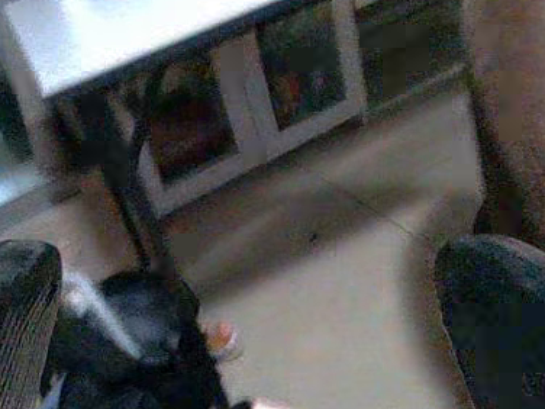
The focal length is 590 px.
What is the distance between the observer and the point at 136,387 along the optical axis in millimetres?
901

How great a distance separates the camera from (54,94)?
2.023 ft

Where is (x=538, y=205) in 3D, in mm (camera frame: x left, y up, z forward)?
(-238, -1, 568)

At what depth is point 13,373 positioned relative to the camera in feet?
0.247

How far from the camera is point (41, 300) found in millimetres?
86

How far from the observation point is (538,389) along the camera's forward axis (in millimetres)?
81

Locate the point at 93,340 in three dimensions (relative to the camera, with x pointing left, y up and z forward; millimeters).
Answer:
(282, -213, 902)

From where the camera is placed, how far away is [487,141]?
617 mm

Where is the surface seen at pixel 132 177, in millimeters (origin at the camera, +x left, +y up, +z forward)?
(183, 35, 755)

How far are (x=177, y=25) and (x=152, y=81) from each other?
13.9 centimetres

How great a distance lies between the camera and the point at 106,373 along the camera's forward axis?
87.3 cm

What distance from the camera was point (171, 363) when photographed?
0.979 meters

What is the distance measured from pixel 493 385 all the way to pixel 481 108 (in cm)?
56.3

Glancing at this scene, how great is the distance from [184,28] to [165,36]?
0.024m

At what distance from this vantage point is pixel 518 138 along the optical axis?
57.7cm

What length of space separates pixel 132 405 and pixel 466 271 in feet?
2.852
